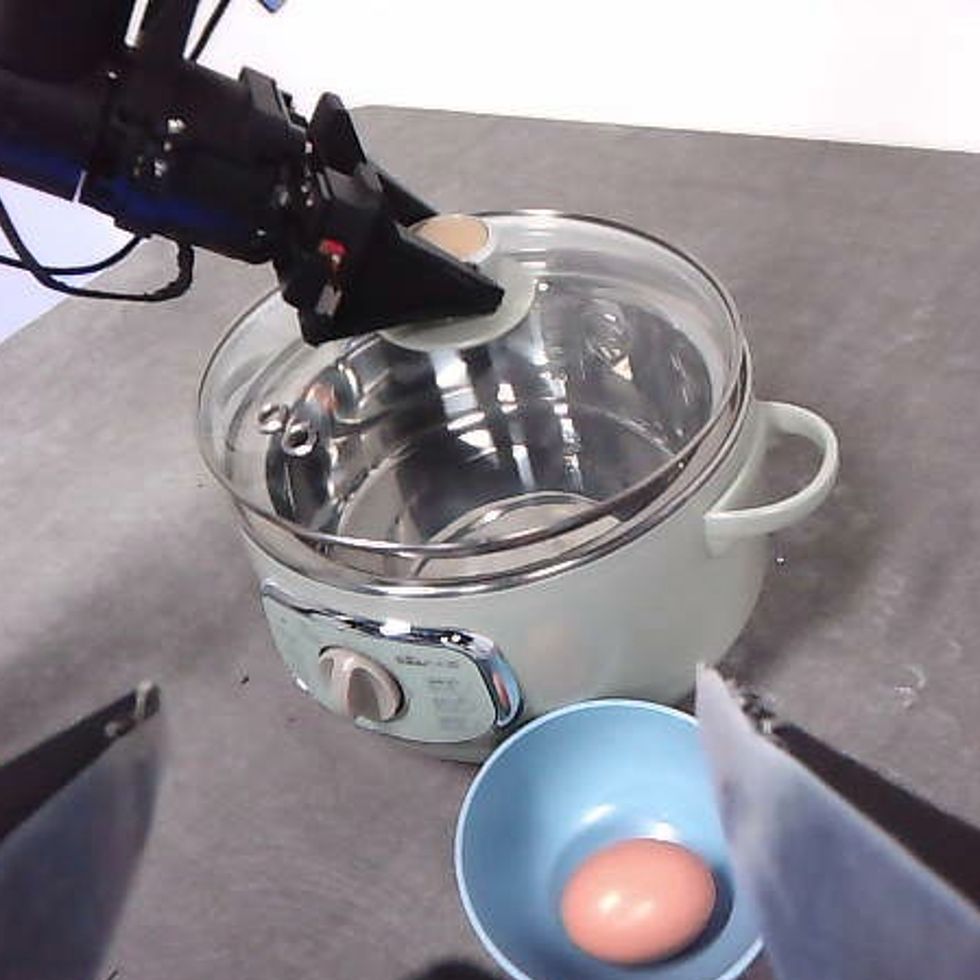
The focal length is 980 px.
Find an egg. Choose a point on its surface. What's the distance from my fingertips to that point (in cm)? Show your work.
Where the fingertips would meet: at (439, 710), depth ≈ 13.4 cm
Egg: at (636, 902), depth ≈ 36.0 cm
Ahead = object depth − fingertip depth = 36.0 − 13.4 = 22.6 cm
Right of the fingertips ≈ 7.1 cm
Down from the fingertips ≈ 11.3 cm
Straight-line distance = √(ahead² + right² + down²) = √(22.6² + 7.1² + 11.3²) = 26.2 cm
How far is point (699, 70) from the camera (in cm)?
81.6
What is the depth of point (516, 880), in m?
0.394
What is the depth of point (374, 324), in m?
0.420
